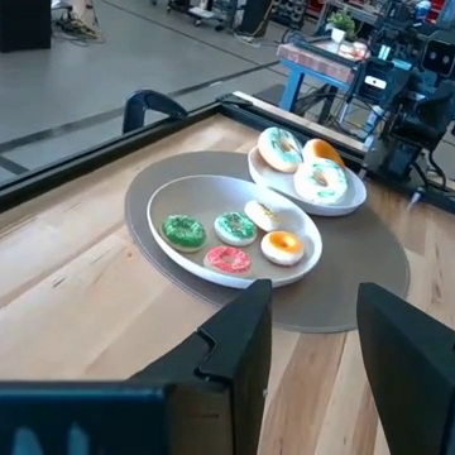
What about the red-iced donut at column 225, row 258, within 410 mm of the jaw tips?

yes

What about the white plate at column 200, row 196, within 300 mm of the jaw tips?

no

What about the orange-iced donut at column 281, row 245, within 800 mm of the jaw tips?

yes

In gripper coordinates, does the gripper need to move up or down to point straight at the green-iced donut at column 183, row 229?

down

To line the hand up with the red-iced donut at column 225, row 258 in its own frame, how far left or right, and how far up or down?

73 mm to the left; 113 mm down

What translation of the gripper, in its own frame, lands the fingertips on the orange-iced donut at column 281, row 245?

17 mm to the left; 119 mm down; 336 mm forward

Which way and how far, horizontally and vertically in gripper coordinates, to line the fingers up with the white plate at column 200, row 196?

119 mm to the left; 79 mm down

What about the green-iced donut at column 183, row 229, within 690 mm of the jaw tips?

yes

